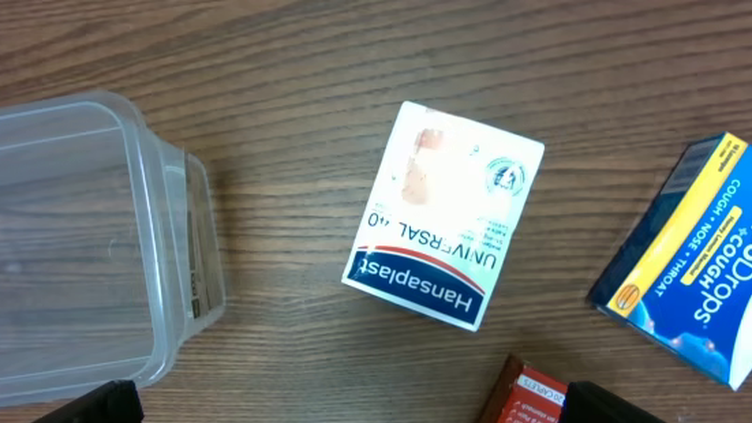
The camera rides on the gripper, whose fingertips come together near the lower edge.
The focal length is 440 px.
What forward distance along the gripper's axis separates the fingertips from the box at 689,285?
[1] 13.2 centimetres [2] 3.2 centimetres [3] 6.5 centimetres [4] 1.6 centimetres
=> [1]
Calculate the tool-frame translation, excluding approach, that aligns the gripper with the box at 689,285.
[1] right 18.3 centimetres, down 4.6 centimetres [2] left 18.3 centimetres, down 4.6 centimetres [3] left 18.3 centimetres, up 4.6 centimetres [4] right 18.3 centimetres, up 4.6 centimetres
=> [1]
